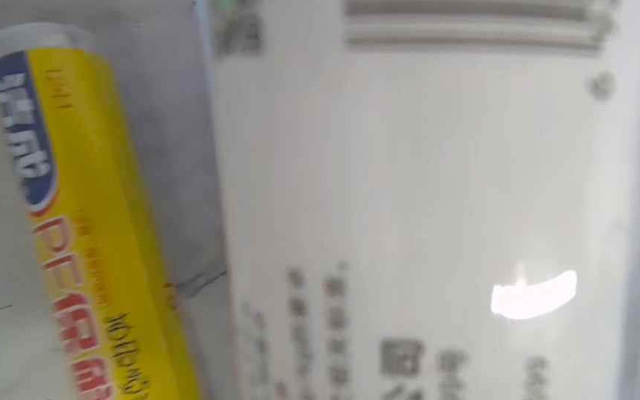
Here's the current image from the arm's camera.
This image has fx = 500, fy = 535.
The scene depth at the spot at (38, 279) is 0.235 m.
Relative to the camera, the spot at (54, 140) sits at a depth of 0.224 m.
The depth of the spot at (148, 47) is 0.264 m.
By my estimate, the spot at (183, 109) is 0.262 m from the camera.
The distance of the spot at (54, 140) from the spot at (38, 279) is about 0.054 m.
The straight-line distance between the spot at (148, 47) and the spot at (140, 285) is 0.109 m.
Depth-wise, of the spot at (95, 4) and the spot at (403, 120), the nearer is the spot at (403, 120).
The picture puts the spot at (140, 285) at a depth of 0.213 m.
